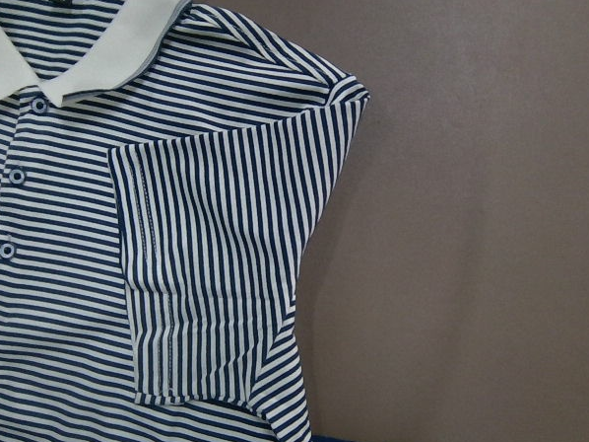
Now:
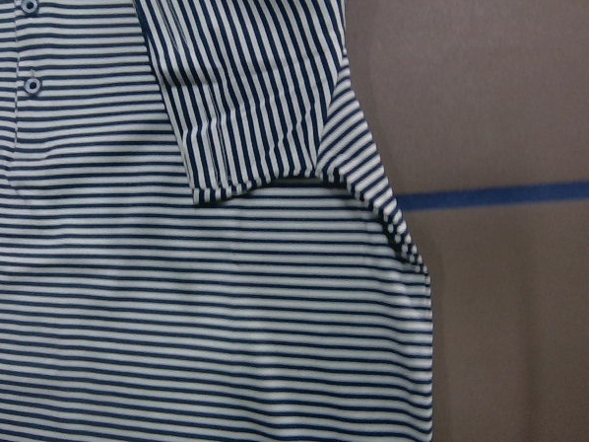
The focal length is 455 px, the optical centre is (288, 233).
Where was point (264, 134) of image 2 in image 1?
[209, 355]
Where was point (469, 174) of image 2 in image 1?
[378, 433]
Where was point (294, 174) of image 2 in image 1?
[228, 401]
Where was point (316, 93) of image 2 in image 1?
[261, 334]
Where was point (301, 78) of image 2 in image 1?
[251, 315]
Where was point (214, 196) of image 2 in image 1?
[154, 402]
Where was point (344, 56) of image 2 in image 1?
[291, 307]
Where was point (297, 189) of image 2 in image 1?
[229, 411]
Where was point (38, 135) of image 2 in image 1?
[4, 299]
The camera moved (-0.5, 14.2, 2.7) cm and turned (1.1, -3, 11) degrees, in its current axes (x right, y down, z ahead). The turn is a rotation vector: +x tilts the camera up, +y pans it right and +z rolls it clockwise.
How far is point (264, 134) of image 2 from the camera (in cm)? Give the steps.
Match in image 1: (209, 355)
Lens distortion: small
With the camera's turn undone = (209, 355) rotated by (-1.1, 3, -11) degrees = (258, 374)
Disparity in y = 374 - 134 = 240 px
Pixels from centre = 374 - 233 = 141 px
Depth = (focal length * move down - pixels from centre * move ahead) / disparity = (455 * 14.2 - 141 * 2.7) / 240 = (6461 - 380.7) / 240 = 6080.3 / 240 = 25.3 cm
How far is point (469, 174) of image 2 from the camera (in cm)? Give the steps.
Match in image 1: (378, 433)
Lens distortion: small
With the camera's turn undone = (378, 433) rotated by (-1.1, 3, -11) degrees = (442, 423)
Disparity in y = 423 - 174 = 249 px
Pixels from centre = 423 - 233 = 190 px
Depth = (focal length * move down - pixels from centre * move ahead) / disparity = (455 * 14.2 - 190 * 2.7) / 249 = (6461 - 513) / 249 = 5948 / 249 = 23.9 cm
